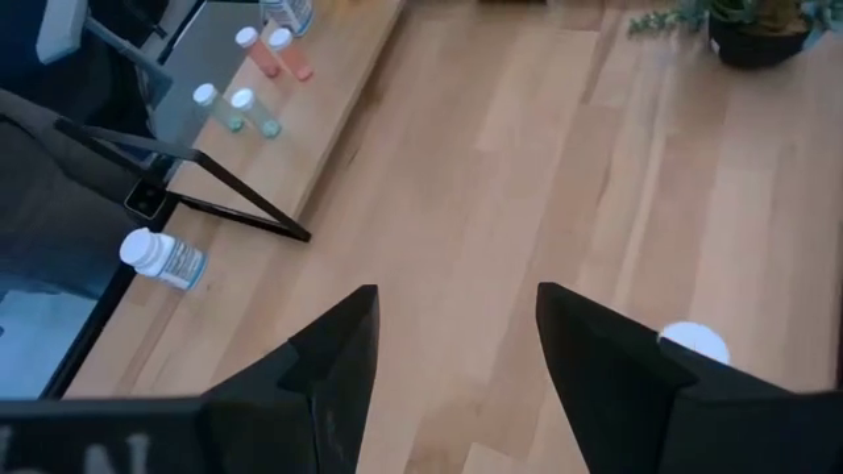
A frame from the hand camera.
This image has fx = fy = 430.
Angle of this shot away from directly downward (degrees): 28 deg
